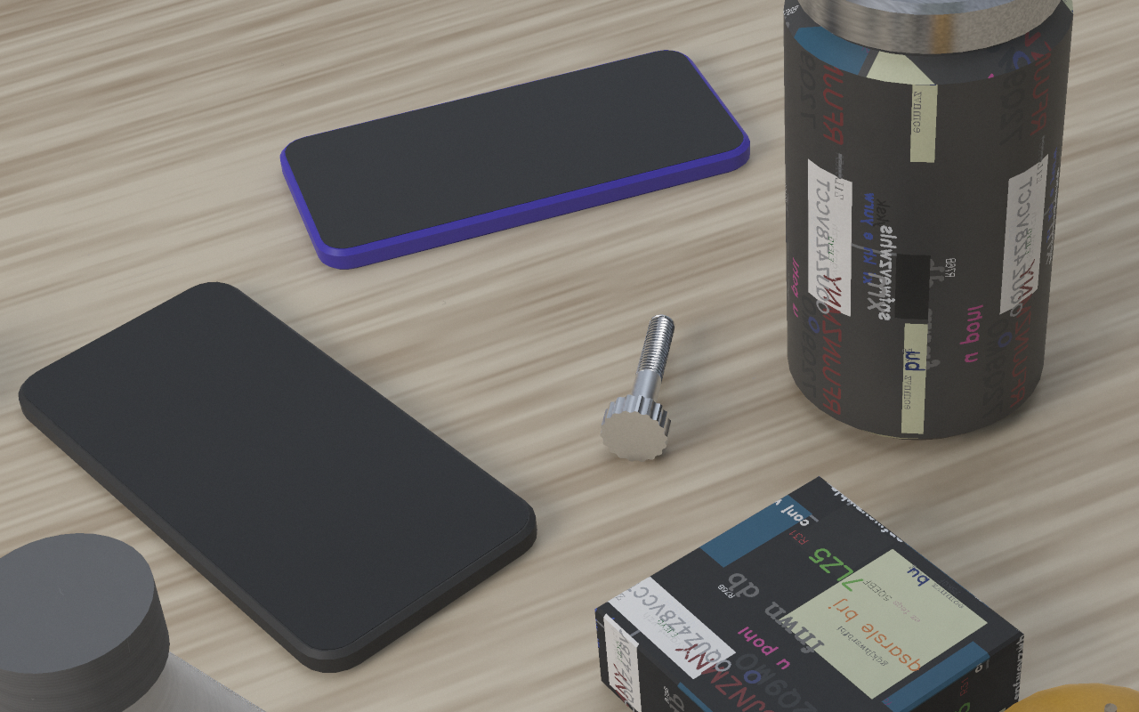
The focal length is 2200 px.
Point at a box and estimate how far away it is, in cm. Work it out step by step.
Location: (806, 623)
Opposite edges: (620, 594), (972, 594)
Apparent span = 972 − 620 = 352 px
Physical span ≈ 8.6 cm
Depth = focal length × physical span / apparent span = 2200 × 8.6 / 352 = 53.8 cm
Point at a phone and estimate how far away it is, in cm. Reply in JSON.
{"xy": [278, 473], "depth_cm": 61.9}
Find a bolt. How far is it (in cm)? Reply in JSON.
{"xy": [640, 410], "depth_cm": 61.3}
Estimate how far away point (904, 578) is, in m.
0.543
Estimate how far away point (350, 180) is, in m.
0.728
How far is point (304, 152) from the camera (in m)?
0.742
